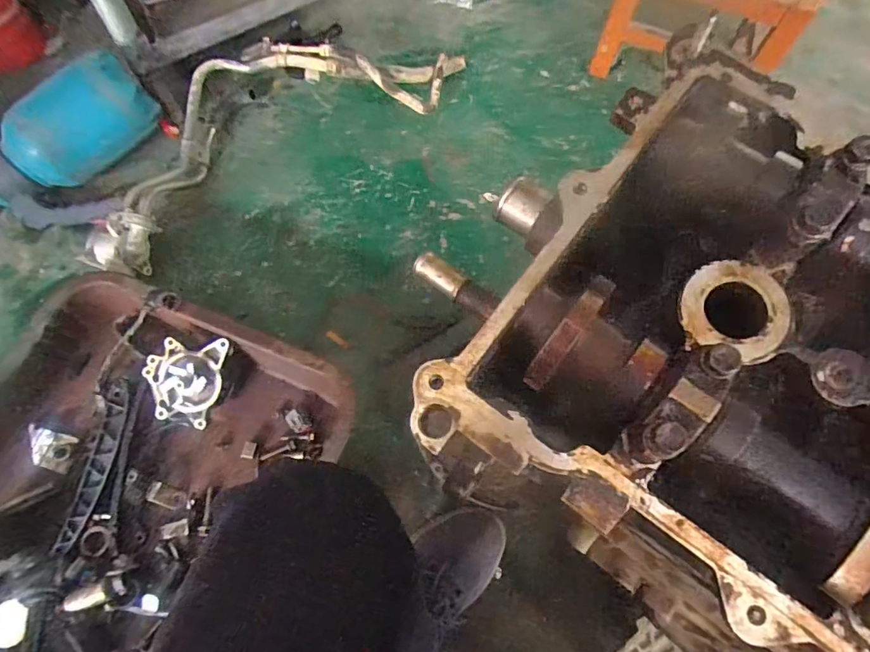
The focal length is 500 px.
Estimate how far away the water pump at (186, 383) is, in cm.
65.4
